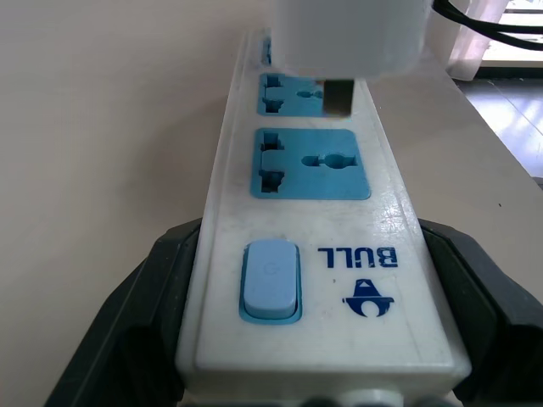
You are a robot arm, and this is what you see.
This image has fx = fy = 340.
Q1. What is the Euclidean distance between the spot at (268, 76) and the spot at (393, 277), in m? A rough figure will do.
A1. 0.10 m

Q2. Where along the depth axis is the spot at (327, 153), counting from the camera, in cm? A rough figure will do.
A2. 10 cm

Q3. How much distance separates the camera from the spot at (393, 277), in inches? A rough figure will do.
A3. 3 in

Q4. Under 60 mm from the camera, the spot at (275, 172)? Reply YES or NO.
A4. NO

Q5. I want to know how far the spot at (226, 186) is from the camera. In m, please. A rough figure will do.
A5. 0.09 m

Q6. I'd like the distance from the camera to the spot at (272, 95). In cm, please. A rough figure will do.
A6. 12 cm

